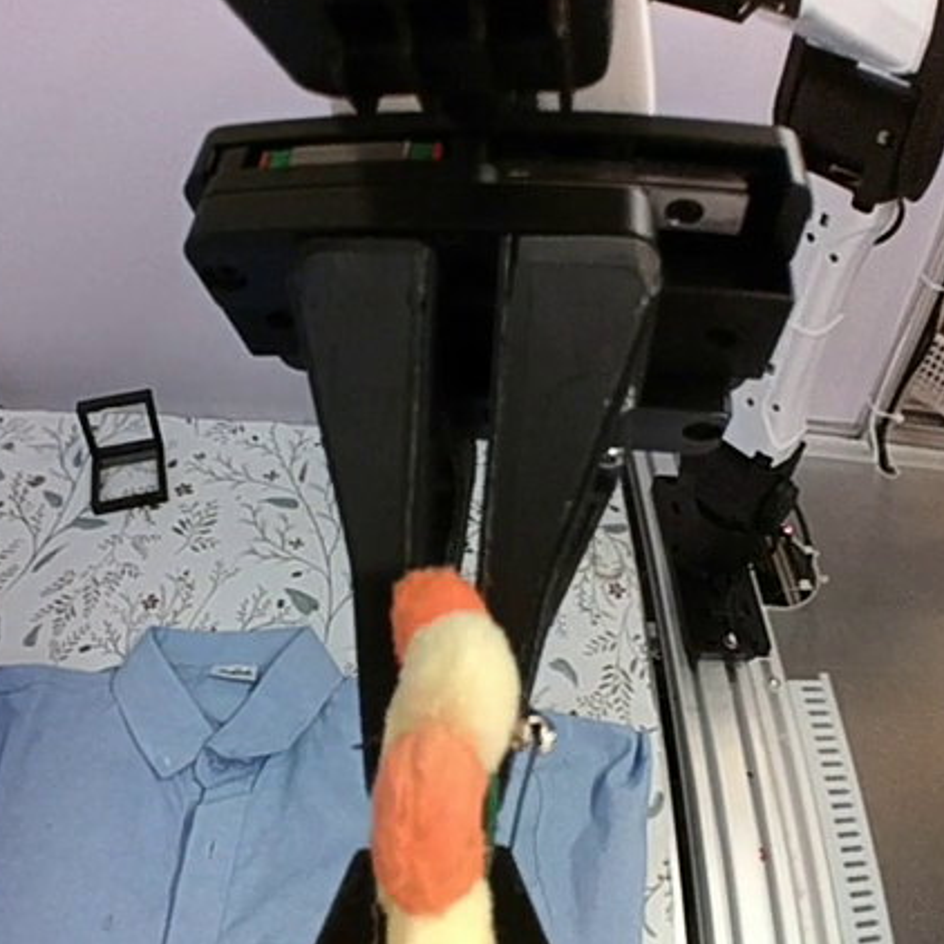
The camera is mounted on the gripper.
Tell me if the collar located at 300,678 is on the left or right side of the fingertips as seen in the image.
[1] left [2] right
[1] left
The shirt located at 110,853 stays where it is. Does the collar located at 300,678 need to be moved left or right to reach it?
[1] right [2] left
[2] left
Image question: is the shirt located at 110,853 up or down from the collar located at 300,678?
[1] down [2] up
[1] down
